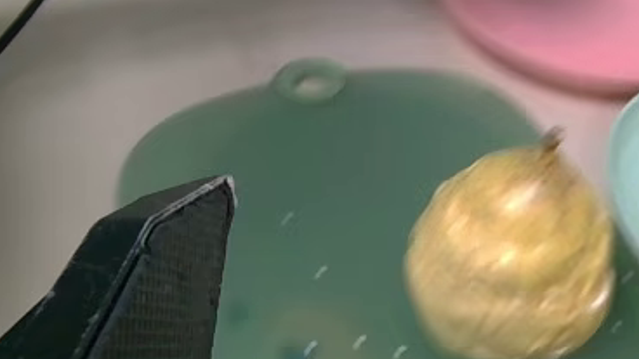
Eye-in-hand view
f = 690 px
the yellow pear seen at <509, 248> how wide
[1] 4.4 cm
[2] 7.3 cm
Answer: 2
depth of the yellow pear seen at <509, 248>
[1] 73.2 cm
[2] 39.8 cm
[3] 21.7 cm
[4] 134.5 cm
Answer: 3
